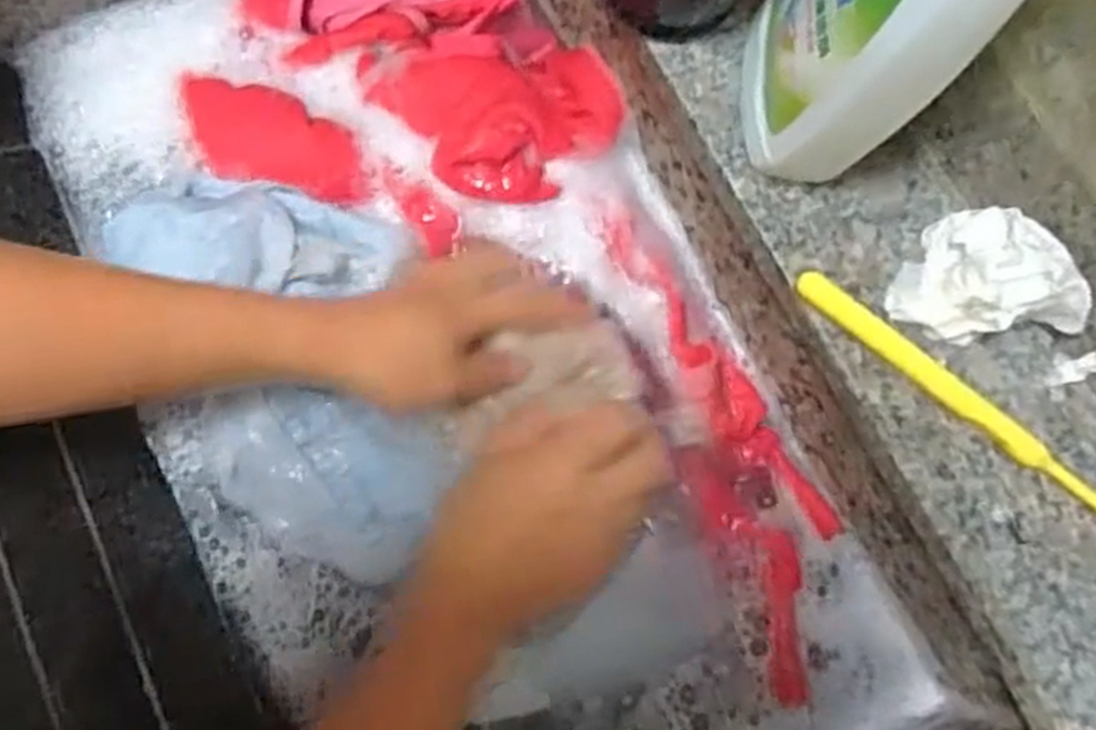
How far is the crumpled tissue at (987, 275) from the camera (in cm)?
39.3
